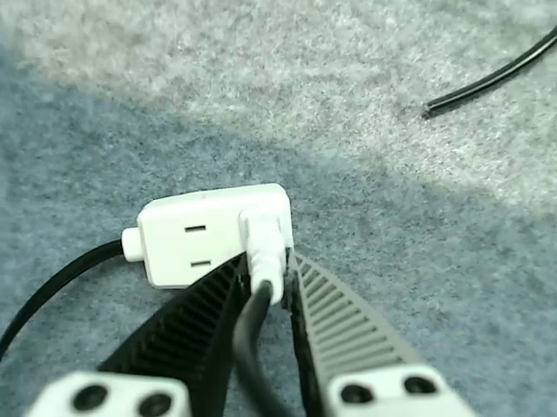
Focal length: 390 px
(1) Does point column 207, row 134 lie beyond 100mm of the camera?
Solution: Yes.
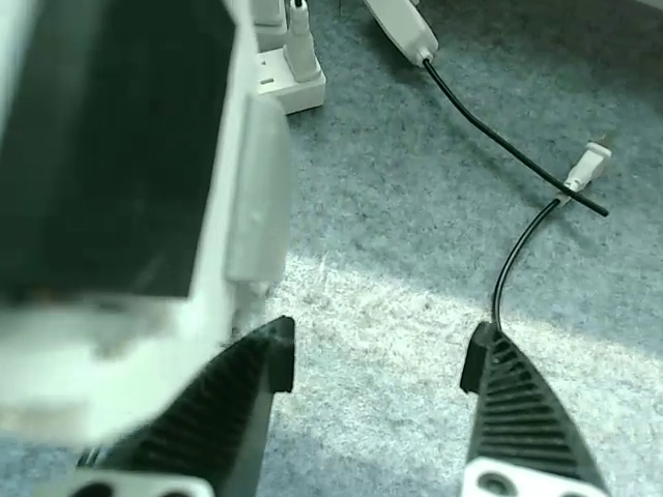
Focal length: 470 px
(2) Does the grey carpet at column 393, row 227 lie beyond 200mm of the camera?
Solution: Yes.
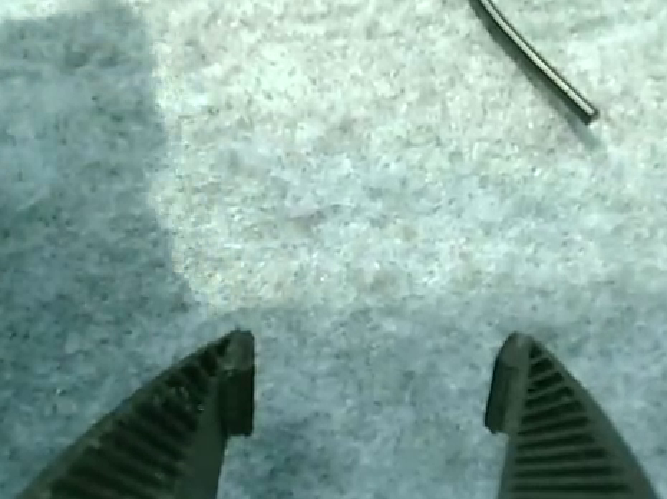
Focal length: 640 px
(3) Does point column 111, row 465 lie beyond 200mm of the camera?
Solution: No.
